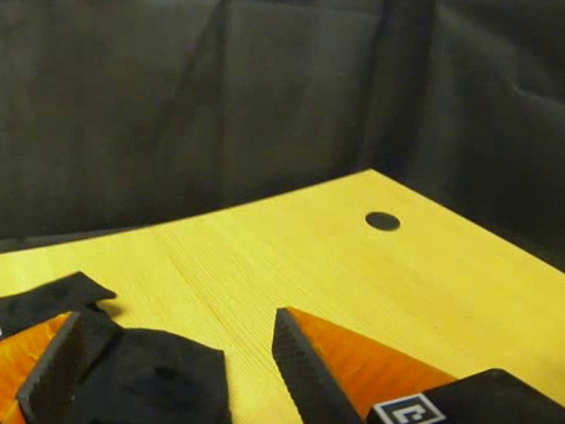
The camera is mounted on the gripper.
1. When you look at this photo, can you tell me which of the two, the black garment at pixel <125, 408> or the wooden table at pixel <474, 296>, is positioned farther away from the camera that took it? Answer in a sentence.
Out of the black garment at pixel <125, 408> and the wooden table at pixel <474, 296>, the one further from the camera is the wooden table.
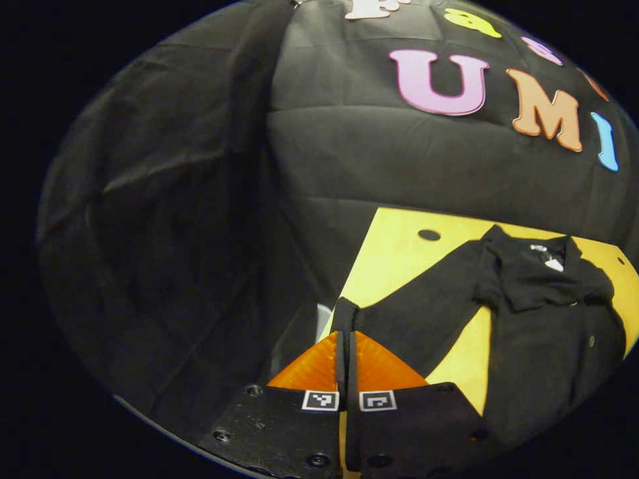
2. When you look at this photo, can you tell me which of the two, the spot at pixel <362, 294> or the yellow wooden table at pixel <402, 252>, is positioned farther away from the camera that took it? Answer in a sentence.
Out of the spot at pixel <362, 294> and the yellow wooden table at pixel <402, 252>, the one further from the camera is the yellow wooden table at pixel <402, 252>.
